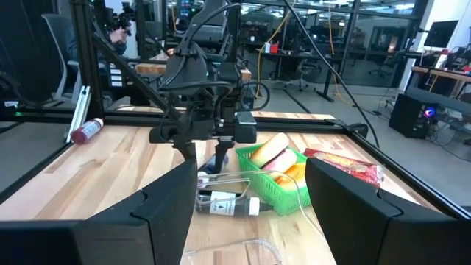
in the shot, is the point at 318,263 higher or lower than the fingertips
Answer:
lower
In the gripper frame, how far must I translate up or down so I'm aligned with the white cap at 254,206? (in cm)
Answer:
18.1 cm down
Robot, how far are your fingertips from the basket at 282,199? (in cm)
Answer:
28.4 cm
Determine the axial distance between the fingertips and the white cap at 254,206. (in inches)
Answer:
8.1 in
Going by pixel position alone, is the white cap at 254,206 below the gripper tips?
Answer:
yes
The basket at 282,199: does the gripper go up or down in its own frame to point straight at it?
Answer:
down
